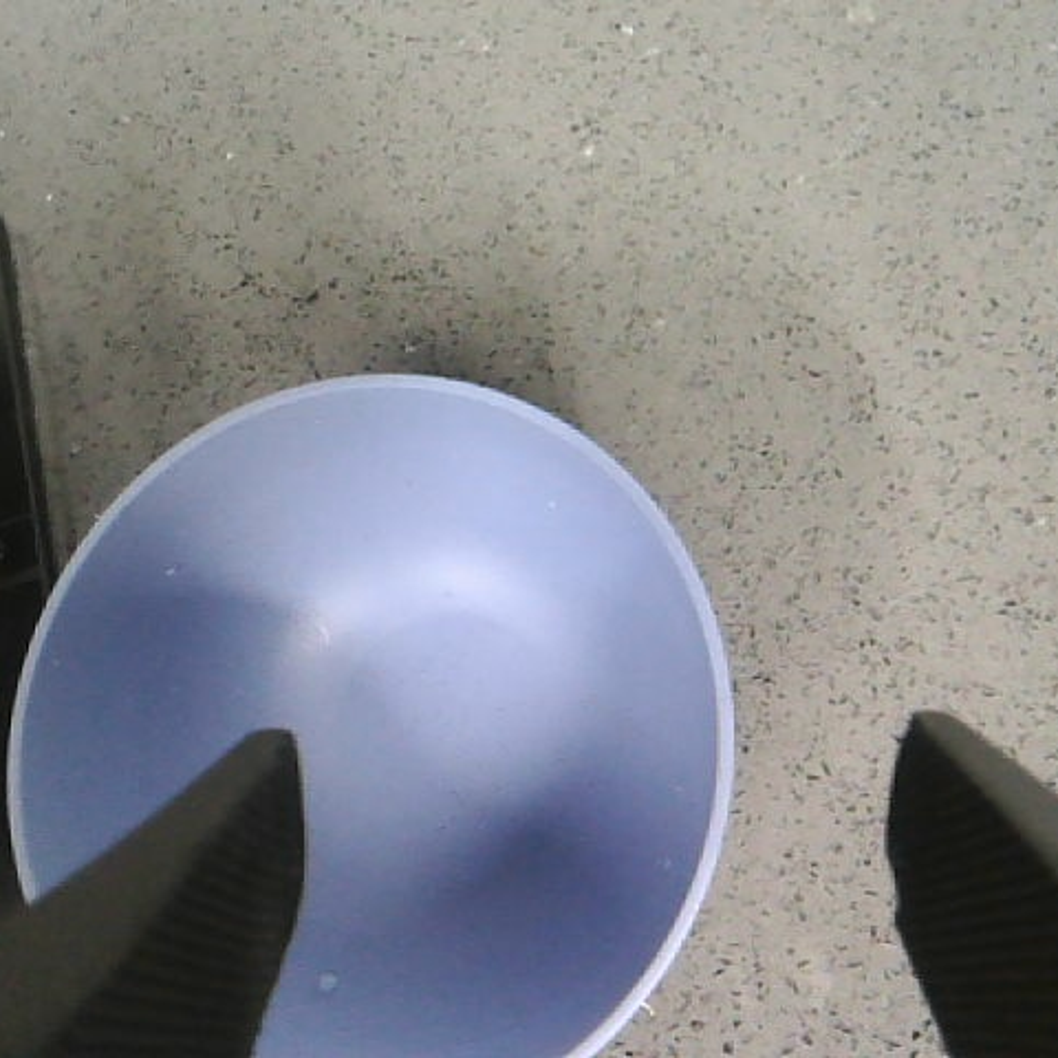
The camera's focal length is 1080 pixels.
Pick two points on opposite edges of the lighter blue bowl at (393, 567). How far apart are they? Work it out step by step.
Actual size ≈ 15.1 cm
Edges: (14, 717), (730, 717)
Size in the image = 730 − 14 = 716 px
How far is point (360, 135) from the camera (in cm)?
33.5
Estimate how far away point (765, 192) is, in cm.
31.1
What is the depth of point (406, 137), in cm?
33.2
